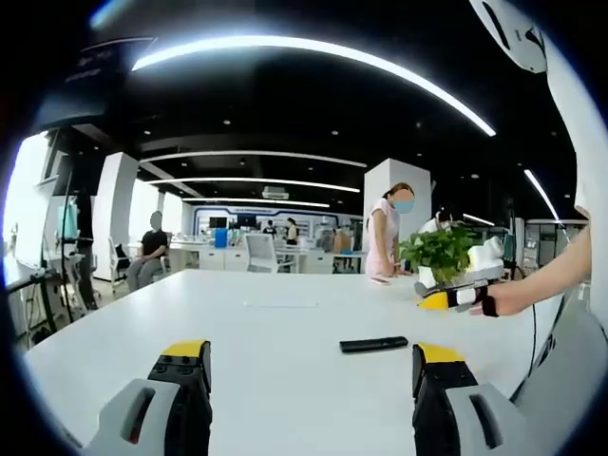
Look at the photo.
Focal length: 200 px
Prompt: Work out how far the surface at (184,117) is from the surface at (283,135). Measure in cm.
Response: 160.6 cm

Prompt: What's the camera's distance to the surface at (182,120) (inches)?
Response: 80.3 in

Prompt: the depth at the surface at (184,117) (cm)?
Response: 198.5 cm

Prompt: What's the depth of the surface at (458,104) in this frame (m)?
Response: 1.303 m

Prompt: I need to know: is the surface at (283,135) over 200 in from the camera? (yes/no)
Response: No

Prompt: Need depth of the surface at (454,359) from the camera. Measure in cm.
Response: 7.0 cm

